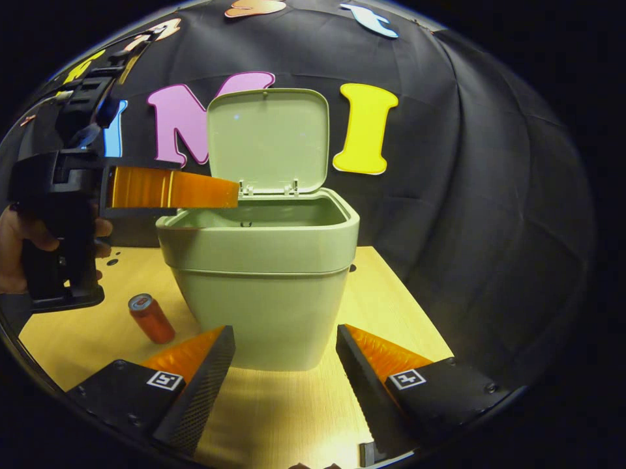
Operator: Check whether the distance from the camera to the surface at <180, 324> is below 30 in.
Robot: yes
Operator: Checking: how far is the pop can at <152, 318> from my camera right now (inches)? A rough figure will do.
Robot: 10
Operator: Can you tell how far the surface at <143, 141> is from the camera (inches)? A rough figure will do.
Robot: 15
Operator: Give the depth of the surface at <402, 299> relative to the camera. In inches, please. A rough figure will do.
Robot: 19
